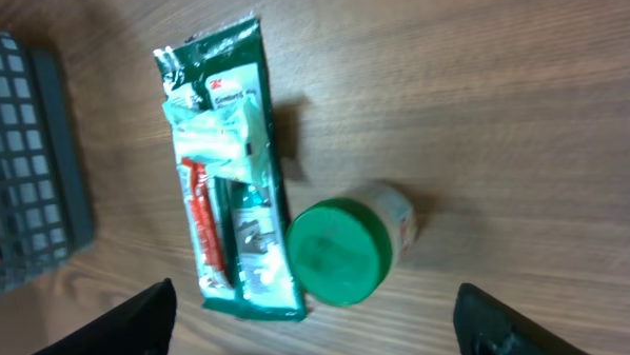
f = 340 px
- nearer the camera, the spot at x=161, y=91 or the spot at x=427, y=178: The spot at x=427, y=178.
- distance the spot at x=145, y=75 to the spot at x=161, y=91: 33 millimeters.
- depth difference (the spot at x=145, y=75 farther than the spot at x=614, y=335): 189 millimeters.
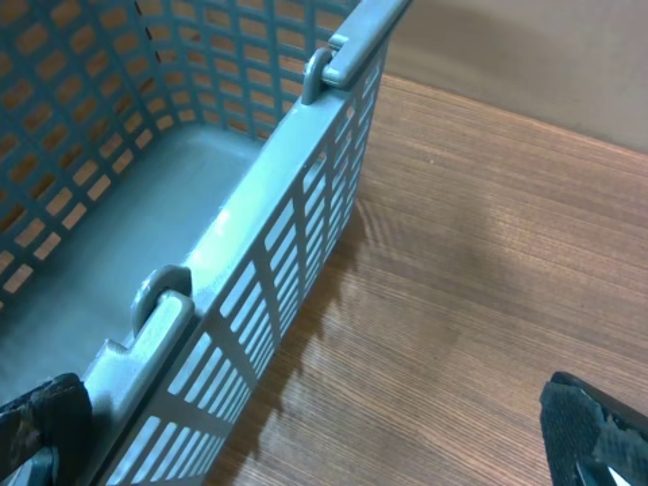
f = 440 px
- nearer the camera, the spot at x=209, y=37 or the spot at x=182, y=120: The spot at x=209, y=37.
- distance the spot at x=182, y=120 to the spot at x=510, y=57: 363 millimeters.
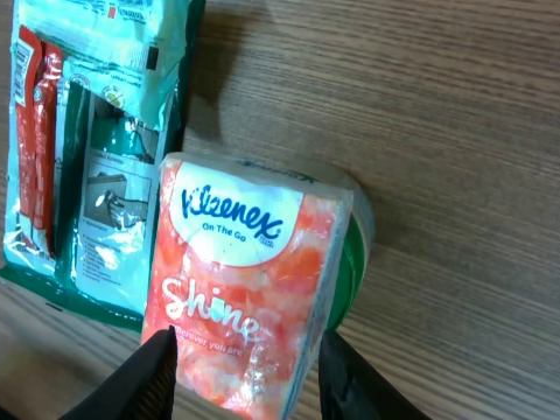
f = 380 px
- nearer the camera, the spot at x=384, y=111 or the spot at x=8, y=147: The spot at x=384, y=111.
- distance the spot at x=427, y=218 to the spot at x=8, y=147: 297 millimeters.
